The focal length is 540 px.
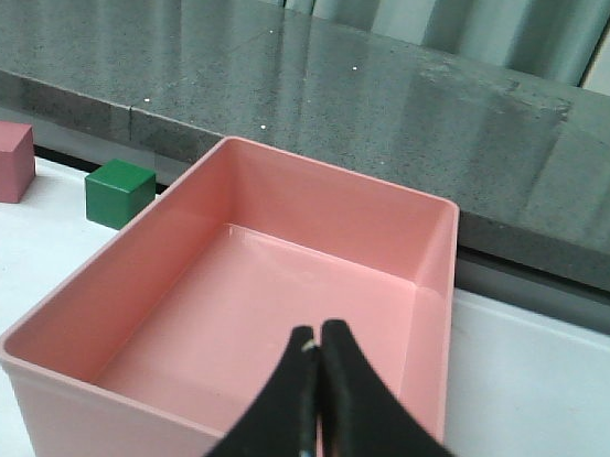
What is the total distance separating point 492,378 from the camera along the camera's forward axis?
1.544ft

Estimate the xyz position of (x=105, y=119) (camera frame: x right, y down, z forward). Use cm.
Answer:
(-21.1, -11.6, 58.1)

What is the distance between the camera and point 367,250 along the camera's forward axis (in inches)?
21.69

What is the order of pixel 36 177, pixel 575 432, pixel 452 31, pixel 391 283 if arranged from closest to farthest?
1. pixel 575 432
2. pixel 391 283
3. pixel 36 177
4. pixel 452 31

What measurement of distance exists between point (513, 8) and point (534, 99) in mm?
245

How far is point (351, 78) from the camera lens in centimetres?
79.8

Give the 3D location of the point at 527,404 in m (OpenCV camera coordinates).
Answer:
(0.186, 0.147, 0.452)

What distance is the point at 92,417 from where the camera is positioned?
0.294 m

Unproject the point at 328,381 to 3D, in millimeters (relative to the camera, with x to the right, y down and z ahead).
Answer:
(4, 26, 91)

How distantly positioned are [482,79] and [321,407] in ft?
3.021

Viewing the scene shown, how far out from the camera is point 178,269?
0.490 metres

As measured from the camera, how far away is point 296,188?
538mm

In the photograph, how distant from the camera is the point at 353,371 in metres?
0.092

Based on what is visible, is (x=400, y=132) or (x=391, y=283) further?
(x=400, y=132)

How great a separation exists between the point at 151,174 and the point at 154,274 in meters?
0.148

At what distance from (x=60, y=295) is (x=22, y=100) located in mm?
360

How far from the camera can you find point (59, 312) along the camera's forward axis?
13.17 inches

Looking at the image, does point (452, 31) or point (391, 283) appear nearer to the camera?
point (391, 283)

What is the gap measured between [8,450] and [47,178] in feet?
1.107

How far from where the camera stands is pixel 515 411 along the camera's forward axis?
444 millimetres

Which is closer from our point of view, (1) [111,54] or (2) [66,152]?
(2) [66,152]

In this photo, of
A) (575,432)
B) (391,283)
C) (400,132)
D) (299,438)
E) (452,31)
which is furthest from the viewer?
(452,31)

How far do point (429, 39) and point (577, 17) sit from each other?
268 millimetres
